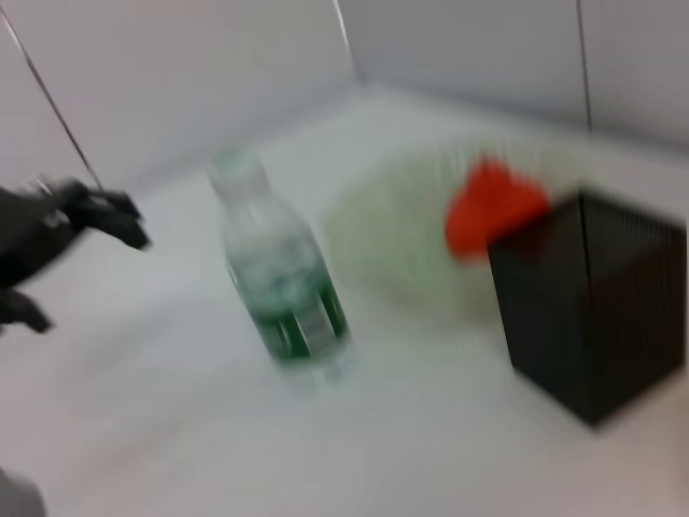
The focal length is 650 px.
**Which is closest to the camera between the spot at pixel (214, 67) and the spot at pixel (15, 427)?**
the spot at pixel (15, 427)

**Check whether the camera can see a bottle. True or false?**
true

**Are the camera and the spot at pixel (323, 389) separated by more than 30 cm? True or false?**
true

